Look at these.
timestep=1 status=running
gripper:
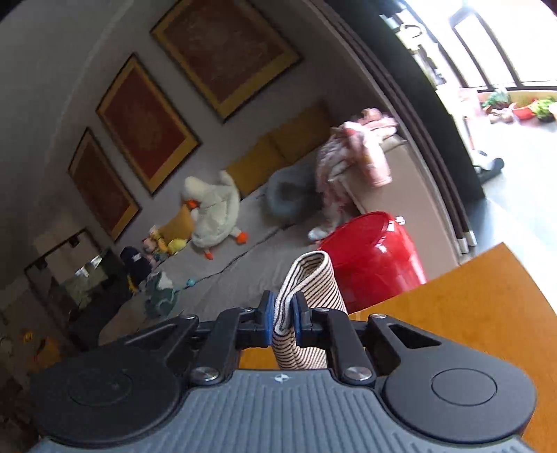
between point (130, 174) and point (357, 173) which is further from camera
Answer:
Point (130, 174)
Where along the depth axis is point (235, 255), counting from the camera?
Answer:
1.73m
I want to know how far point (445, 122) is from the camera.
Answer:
1.02m
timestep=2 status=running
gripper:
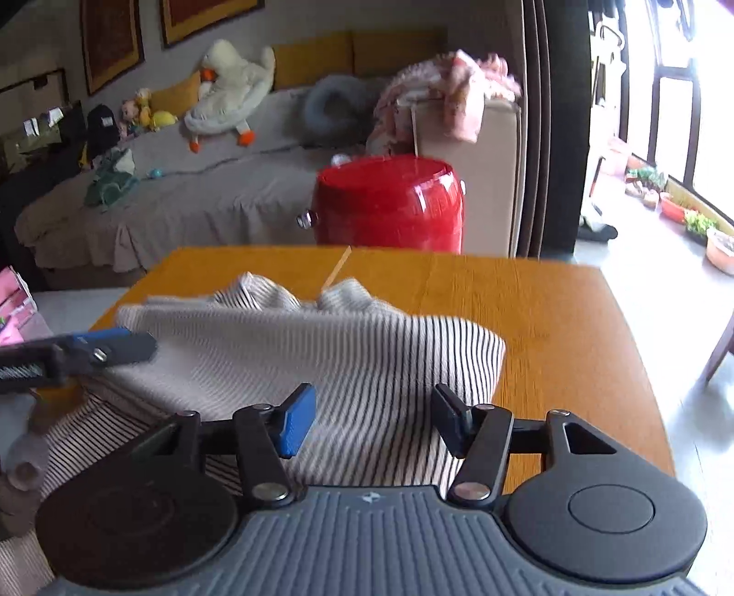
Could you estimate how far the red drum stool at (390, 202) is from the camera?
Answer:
0.47m
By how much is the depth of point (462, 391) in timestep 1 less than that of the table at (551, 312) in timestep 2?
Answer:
0.21m
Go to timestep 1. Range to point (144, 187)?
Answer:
2.03m
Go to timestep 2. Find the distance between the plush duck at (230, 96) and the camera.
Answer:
1.24m
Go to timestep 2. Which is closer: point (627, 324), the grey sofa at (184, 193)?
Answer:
Point (627, 324)
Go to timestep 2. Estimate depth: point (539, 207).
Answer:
0.92m
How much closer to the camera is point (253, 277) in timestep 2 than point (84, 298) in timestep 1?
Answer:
1.89m
